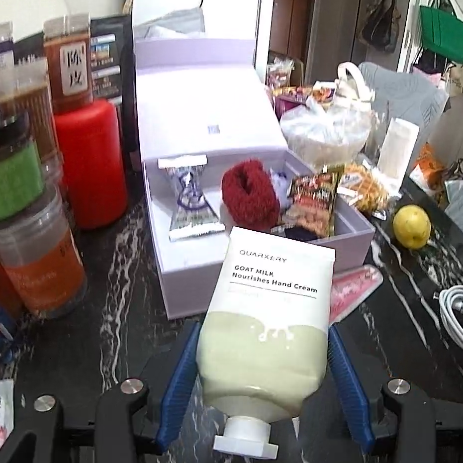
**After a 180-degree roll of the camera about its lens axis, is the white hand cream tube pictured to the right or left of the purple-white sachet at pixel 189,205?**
left

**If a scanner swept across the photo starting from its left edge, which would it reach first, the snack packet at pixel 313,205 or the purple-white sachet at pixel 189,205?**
the purple-white sachet

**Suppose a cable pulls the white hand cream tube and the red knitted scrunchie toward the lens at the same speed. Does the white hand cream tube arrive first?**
yes

